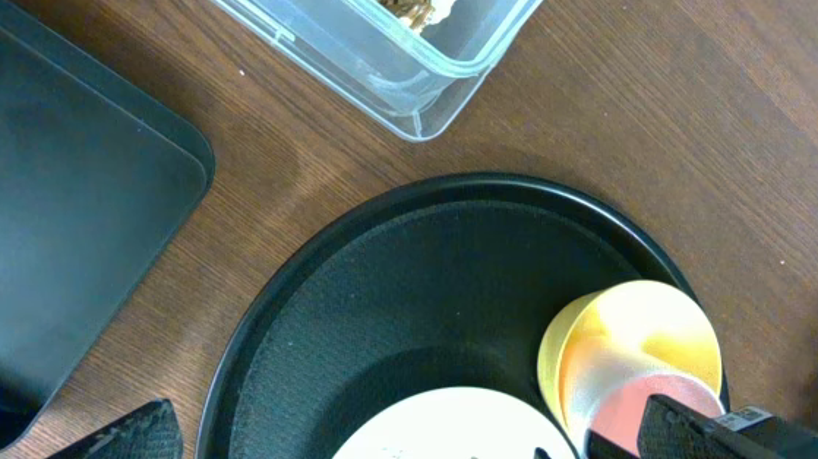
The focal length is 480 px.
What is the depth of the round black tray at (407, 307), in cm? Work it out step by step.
True size: about 30.3 cm
Edges: (203, 413), (640, 230)
Size in pixels = sqrt((640 - 203)^2 + (413 - 230)^2) = 474 px
Distance from the camera = focal length * true size / size in pixels = 480 * 30.3 / 474 = 30.7 cm
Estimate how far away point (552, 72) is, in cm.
34.4
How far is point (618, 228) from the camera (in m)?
0.332
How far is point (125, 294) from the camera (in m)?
0.264
